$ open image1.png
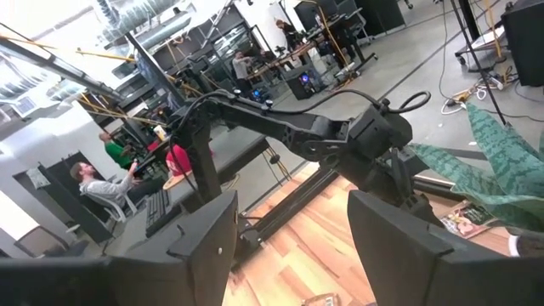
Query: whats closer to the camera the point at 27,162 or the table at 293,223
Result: table at 293,223
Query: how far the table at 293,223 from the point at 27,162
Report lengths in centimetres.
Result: 519
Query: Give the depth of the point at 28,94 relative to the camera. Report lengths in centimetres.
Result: 392
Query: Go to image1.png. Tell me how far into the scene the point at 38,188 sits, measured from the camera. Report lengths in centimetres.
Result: 427
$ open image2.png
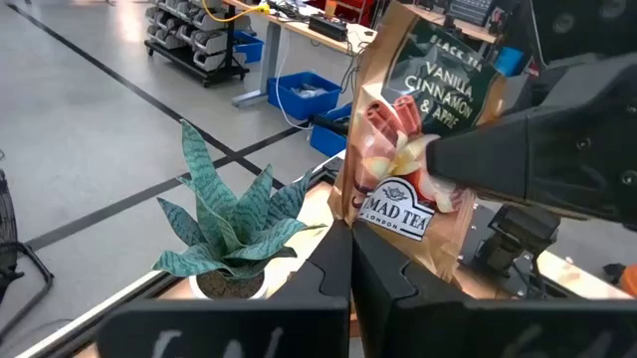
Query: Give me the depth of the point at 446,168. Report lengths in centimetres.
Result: 11
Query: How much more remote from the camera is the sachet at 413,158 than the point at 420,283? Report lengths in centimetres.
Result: 4
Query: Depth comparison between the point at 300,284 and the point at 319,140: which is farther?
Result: point at 319,140
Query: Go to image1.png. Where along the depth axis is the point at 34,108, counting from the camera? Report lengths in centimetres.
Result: 400
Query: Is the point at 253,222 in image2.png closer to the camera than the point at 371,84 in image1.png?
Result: Yes
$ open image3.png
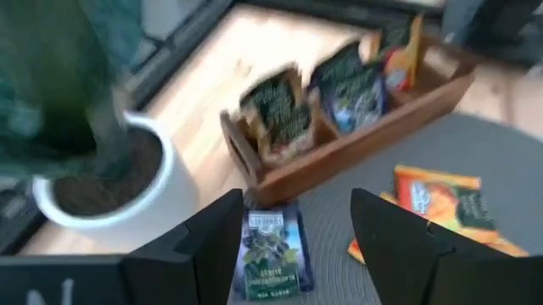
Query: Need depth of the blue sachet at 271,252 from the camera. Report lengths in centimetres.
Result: 23
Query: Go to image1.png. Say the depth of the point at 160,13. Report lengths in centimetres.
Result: 420
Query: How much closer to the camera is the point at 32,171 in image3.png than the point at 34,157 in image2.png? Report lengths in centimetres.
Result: 158
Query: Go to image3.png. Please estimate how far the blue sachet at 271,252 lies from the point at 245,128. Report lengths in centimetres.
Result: 10
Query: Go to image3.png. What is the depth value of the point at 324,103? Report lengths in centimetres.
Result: 25
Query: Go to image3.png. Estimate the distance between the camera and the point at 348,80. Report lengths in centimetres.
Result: 24
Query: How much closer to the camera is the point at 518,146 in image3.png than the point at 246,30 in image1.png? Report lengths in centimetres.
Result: 487
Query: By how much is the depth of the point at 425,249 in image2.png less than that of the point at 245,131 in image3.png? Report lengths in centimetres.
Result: 11
